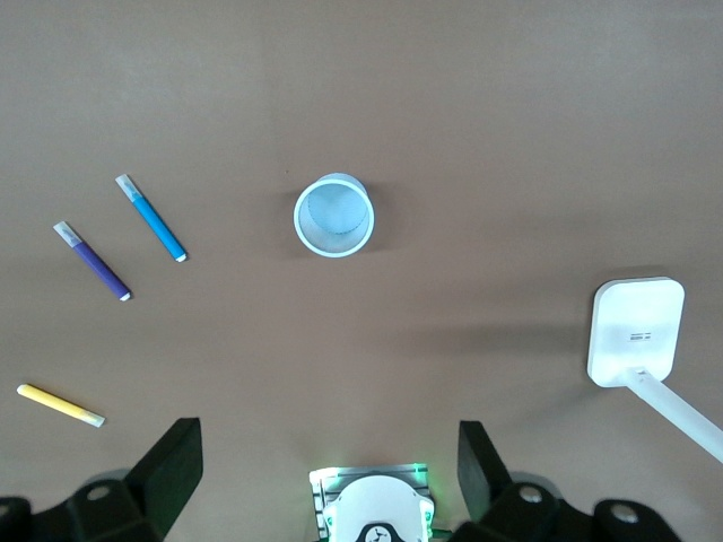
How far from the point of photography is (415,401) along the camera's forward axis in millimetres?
681

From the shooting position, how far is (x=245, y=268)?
61.2cm

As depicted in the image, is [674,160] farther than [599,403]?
No

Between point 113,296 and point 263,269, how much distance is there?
22.5cm

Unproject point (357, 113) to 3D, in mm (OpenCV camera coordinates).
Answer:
(-8, -199, 546)

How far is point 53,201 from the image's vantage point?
58.4 cm

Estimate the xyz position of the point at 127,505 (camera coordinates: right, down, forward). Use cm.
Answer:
(-5.6, 5.5, 10.3)

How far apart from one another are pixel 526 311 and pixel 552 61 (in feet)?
1.080

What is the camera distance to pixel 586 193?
0.576 meters

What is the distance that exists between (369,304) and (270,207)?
0.634 feet

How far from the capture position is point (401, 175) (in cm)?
57.0

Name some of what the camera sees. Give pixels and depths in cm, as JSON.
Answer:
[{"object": "blue cup", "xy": [334, 215], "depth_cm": 58.0}, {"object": "blue marker", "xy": [150, 218], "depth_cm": 58.0}]

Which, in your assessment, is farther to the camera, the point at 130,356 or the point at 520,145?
the point at 130,356

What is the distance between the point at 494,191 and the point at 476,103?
0.114 m

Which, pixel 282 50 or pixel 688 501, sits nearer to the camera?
pixel 282 50

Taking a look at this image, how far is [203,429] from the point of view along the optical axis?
0.701 metres

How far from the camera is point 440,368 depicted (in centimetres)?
66.2

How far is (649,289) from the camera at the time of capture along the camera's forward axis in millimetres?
604
